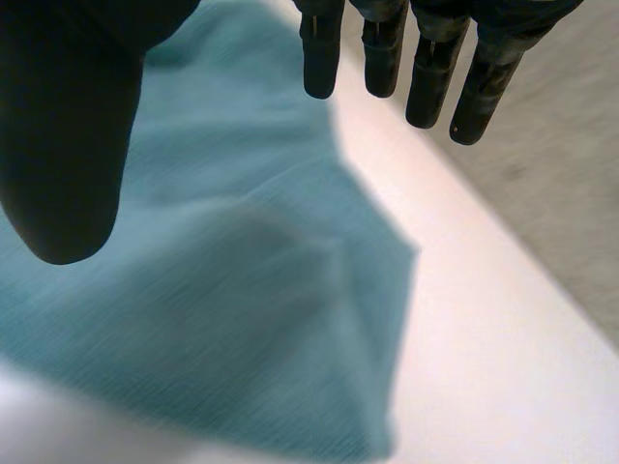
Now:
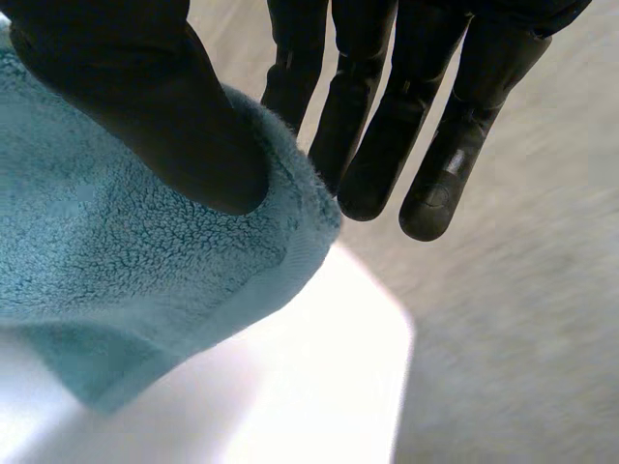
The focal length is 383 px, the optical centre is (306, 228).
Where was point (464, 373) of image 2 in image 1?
out of view
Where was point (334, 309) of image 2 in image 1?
[592, 387]
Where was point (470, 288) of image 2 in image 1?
out of view
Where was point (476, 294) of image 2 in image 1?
out of view
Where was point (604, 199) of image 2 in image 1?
out of view
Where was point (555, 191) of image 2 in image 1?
out of view
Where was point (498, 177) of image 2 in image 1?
out of view
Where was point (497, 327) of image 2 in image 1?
out of view
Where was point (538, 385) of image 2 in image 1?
out of view
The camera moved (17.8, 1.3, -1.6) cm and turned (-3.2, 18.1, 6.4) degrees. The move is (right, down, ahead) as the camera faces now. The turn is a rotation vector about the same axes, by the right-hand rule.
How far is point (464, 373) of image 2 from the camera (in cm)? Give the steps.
Same point in image 1: out of view, so can't triangulate
Depth: about 76.4 cm
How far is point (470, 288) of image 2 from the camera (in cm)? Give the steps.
Same point in image 1: out of view, so can't triangulate
Depth: about 69.8 cm
